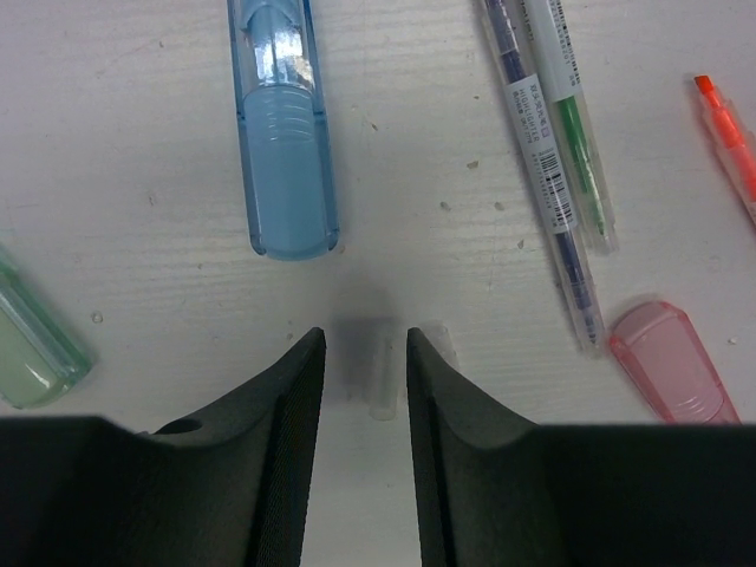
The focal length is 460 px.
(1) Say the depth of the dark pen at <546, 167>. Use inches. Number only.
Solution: 5.6
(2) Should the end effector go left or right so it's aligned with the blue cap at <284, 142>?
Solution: left
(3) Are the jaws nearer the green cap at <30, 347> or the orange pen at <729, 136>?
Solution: green cap
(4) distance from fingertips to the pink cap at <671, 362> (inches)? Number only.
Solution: 4.4
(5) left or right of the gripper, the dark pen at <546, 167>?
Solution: right
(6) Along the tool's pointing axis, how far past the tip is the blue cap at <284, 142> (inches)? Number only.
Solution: 1.3
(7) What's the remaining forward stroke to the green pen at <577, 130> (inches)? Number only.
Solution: 1.9
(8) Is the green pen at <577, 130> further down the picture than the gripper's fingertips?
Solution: no
